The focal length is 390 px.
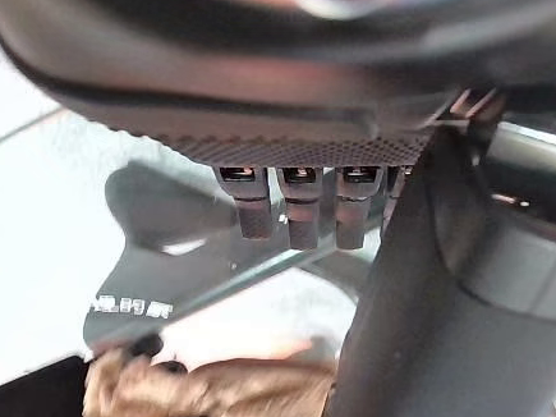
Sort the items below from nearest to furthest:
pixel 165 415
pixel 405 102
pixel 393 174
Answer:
1. pixel 405 102
2. pixel 393 174
3. pixel 165 415

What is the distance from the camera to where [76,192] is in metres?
0.709

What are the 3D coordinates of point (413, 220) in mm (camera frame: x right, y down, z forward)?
(22, 2, 62)

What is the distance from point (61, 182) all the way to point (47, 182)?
24 millimetres

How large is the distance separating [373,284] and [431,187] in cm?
2.2

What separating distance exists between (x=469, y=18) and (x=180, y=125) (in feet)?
0.149

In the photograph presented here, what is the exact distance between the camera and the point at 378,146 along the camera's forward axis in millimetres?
85

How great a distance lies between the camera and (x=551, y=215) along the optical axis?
0.057 metres

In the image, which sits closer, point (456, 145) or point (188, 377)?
point (456, 145)

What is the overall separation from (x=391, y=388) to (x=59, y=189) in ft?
2.472

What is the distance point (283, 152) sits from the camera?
0.328ft

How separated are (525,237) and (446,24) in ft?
0.092

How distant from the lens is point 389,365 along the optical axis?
6.4cm

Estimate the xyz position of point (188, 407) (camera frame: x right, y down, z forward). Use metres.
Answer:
(-0.050, 0.112, 0.214)

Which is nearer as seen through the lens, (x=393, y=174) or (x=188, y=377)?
(x=393, y=174)

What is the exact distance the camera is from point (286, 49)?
0.177 feet

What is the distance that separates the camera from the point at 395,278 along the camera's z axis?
6.4 cm

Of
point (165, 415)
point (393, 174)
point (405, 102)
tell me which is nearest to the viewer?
point (405, 102)

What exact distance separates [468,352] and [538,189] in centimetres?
2.8

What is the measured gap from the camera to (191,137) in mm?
74

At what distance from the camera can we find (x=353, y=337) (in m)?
0.077

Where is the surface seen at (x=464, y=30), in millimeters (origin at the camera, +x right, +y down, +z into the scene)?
(22, -21, 47)

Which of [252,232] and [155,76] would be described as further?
[252,232]
